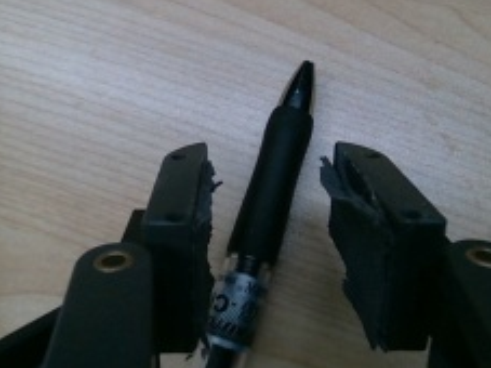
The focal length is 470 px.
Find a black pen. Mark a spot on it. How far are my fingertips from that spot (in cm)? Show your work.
Where the fingertips would meet: at (267, 174), depth ≈ 11.2 cm
Black pen: at (256, 243), depth ≈ 11.0 cm
Ahead = object depth - fingertip depth = 11.0 - 11.2 = -0.2 cm
Right of the fingertips ≈ -0.3 cm
Down from the fingertips ≈ 1.6 cm
Distance = sqrt(ahead^2 + right^2 + down^2) = sqrt((-0.2)^2 + (-0.3)^2 + 1.6^2) = 1.6 cm
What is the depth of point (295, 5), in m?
0.142
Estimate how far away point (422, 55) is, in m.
0.135
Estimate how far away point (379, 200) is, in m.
0.075
